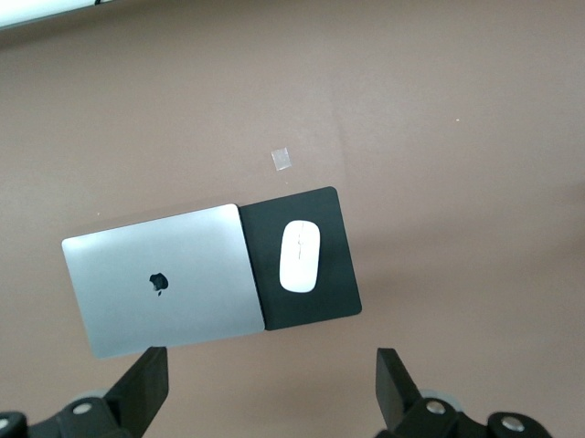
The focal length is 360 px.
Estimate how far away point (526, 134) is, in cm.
50.7
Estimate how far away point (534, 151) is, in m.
0.510
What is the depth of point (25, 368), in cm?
62.1
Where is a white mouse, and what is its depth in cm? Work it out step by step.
Position in the image: (302, 236)
Opposite edges: (296, 292), (302, 221)
Span in pixels = sqrt((302 - 296)^2 + (292 - 221)^2) = 71 px
Actual span: about 11.3 cm
Distance from the camera = focal length * actual span / span in pixels = 360 * 11.3 / 71 = 57.3 cm
